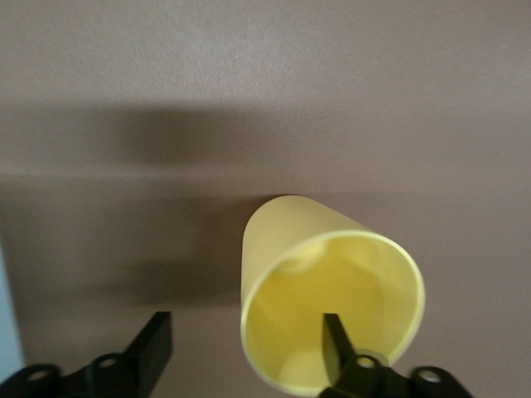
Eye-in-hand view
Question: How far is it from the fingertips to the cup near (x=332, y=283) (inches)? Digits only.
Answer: 2.2

